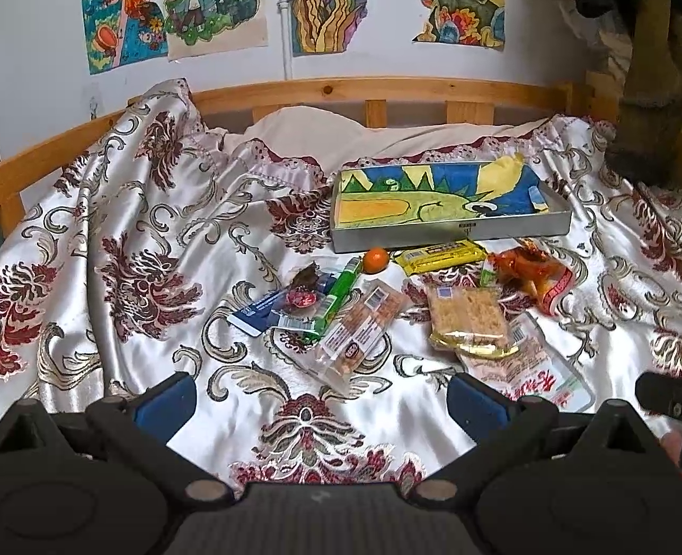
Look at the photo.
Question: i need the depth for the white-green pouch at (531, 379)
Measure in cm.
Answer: The camera is 29.8 cm from the white-green pouch at (531, 379).

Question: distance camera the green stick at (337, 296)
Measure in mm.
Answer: Depth: 421 mm.

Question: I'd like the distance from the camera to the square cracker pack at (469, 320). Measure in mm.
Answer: Its depth is about 368 mm.

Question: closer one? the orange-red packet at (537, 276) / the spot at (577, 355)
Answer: The spot at (577, 355) is closest.

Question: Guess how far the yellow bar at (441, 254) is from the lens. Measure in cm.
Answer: Its depth is about 47.3 cm.

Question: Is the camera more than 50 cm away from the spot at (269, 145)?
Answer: Yes.

